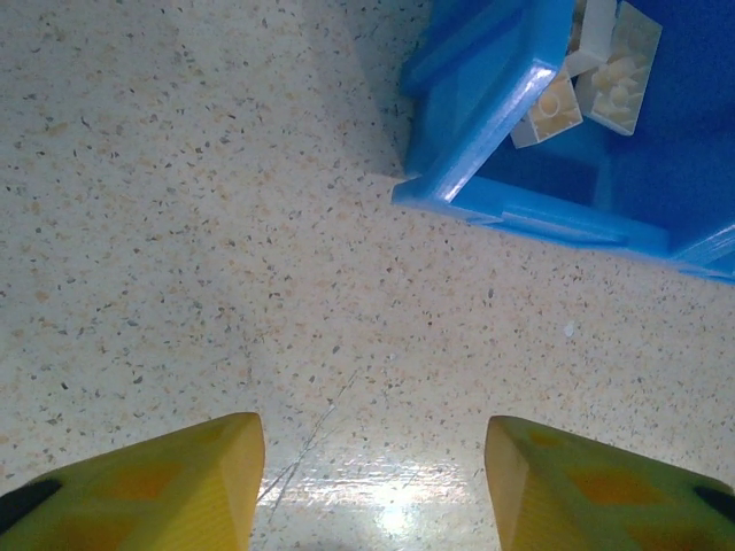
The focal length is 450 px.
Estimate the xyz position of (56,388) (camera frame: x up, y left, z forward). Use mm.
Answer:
(-49, 132, 189)

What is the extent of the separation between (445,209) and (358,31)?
0.339 feet

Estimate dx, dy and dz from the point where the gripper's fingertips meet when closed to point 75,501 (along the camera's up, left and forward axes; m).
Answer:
(0.004, 0.040, -0.034)

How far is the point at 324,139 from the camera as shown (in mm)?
218

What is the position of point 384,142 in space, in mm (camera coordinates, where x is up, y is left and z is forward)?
(67, -9, 229)

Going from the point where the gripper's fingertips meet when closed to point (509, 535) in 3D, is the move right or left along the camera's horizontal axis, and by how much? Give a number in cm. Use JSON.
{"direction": "right", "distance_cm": 2.4}

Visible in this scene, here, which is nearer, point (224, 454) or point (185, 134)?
point (224, 454)

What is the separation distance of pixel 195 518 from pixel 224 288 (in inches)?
6.12

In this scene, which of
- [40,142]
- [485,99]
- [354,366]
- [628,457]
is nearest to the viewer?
[628,457]

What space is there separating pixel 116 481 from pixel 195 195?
0.509ft

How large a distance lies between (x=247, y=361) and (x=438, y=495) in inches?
5.36

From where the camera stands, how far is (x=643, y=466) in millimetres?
68

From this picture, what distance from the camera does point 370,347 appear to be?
0.23 metres

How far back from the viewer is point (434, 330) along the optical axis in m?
0.25

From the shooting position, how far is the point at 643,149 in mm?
249

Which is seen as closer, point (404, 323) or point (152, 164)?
point (152, 164)

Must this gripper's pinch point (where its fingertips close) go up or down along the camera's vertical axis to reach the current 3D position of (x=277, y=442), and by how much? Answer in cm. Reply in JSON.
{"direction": "down", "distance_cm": 4.9}

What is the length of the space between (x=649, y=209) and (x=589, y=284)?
5.9cm

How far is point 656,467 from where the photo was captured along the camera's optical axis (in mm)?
67

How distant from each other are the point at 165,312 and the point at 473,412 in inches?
6.88

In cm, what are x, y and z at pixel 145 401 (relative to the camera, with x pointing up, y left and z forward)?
(-5.7, 10.0, 20.1)

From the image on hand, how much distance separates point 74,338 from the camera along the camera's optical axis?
0.621ft

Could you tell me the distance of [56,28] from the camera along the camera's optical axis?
0.18 metres

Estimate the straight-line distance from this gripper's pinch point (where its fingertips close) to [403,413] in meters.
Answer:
0.16

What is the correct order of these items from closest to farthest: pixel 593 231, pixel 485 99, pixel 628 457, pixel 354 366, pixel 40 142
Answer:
pixel 628 457
pixel 485 99
pixel 40 142
pixel 593 231
pixel 354 366

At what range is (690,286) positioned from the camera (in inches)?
12.22
